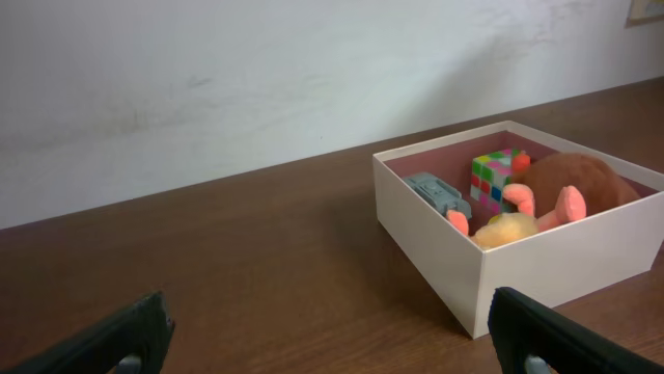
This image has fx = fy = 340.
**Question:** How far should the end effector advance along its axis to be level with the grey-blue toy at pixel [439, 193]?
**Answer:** about 23.2 centimeters

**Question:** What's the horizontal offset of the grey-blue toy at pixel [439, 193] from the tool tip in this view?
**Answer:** right: 10.7 centimeters

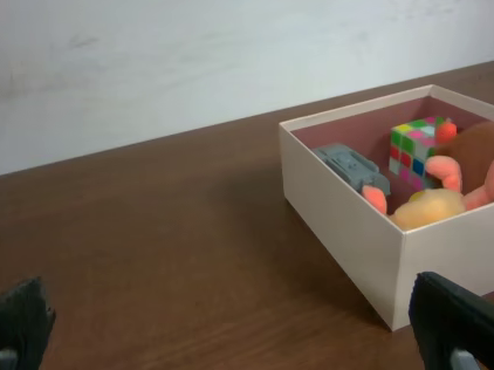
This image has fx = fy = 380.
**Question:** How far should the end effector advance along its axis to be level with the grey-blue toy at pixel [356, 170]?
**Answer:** about 22.8 centimeters

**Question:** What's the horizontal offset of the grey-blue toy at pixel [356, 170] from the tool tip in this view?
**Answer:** right: 10.9 centimeters

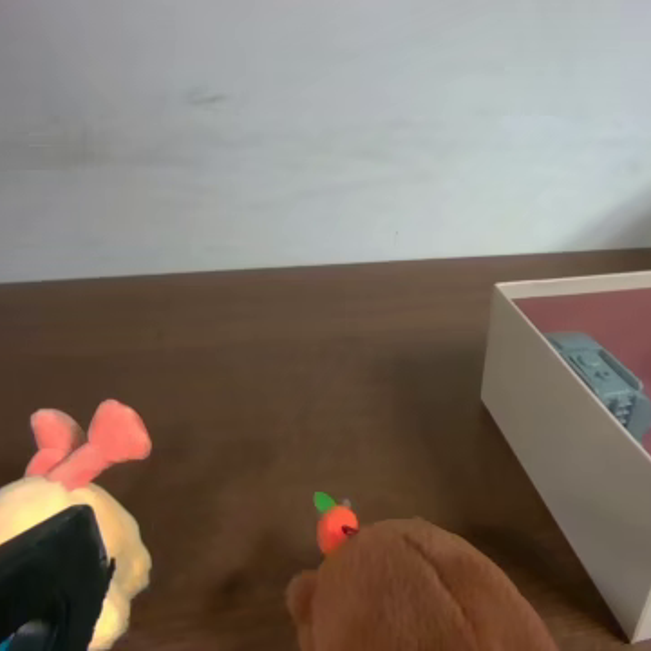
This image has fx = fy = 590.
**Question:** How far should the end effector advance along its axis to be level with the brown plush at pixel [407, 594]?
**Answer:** about 6.0 centimeters

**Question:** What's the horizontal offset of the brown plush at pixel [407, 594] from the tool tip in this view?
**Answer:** right: 0.6 centimeters

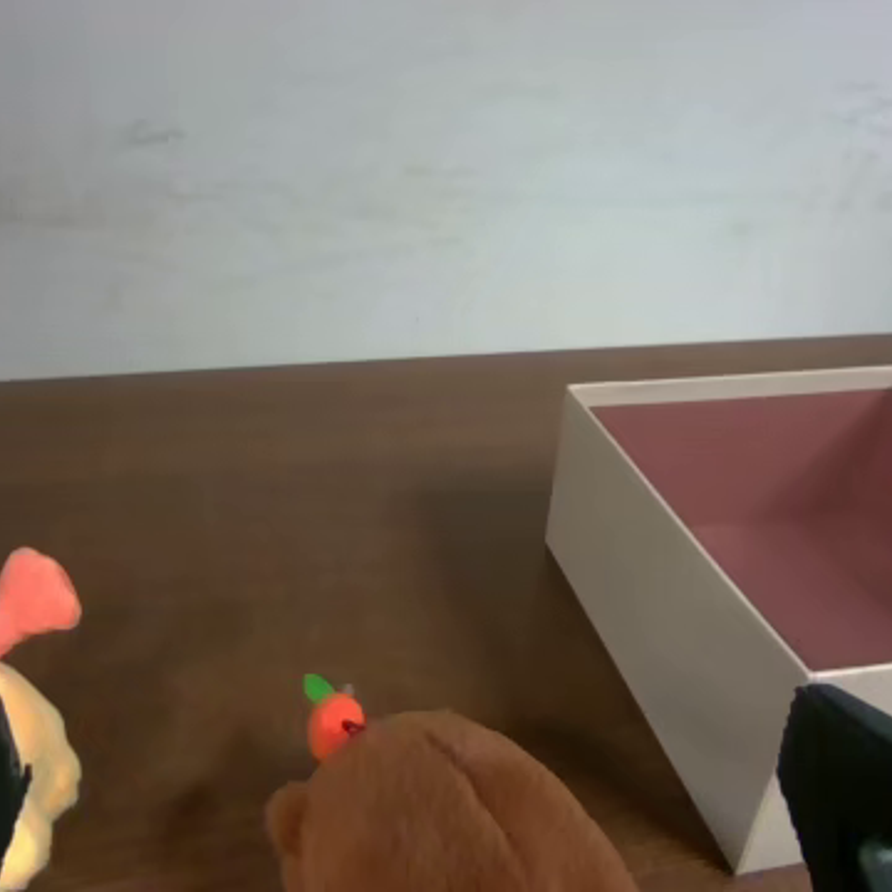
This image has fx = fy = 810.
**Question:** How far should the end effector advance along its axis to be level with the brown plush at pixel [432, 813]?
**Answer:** about 6.0 centimeters

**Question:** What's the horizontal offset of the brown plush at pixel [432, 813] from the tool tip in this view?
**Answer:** right: 0.6 centimeters

